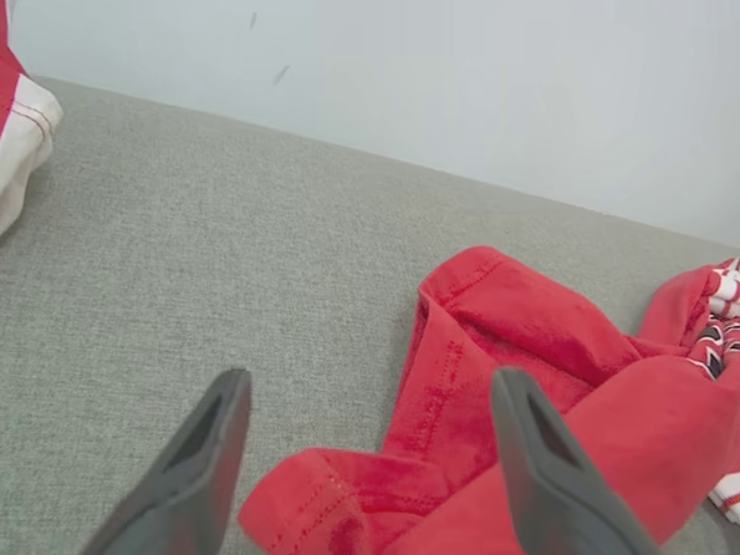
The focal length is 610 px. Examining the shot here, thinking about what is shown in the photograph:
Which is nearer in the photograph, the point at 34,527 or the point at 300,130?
the point at 34,527

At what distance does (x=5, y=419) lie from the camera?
0.570 feet

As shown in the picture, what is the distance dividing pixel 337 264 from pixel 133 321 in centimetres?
10.4

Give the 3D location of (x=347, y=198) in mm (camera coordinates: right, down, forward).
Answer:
(-13, -44, 360)

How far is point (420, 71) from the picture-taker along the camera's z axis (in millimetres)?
586

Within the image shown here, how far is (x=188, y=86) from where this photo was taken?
1.805 feet

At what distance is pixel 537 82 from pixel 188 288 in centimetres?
48.0

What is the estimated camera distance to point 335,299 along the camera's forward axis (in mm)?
270

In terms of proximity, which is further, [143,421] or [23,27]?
[23,27]

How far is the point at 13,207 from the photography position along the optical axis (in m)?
0.230

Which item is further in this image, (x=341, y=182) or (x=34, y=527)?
(x=341, y=182)

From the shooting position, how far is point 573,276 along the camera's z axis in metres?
0.378

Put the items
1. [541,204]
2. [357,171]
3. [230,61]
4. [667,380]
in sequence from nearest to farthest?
1. [667,380]
2. [357,171]
3. [541,204]
4. [230,61]

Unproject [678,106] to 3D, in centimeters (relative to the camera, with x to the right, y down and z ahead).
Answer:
(32.7, -17.9, 66.3)

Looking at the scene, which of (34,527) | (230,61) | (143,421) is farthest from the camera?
(230,61)

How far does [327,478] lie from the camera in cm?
13.8

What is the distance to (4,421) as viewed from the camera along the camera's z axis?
17.4 cm

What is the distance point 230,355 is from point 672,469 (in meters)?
0.161

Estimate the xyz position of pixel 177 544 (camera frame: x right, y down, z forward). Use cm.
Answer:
(-2.5, 3.4, 7.3)

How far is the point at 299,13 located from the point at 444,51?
13.6cm

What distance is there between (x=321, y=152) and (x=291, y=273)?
151 millimetres

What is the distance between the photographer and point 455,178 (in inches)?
18.03

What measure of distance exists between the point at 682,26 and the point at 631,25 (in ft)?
0.185
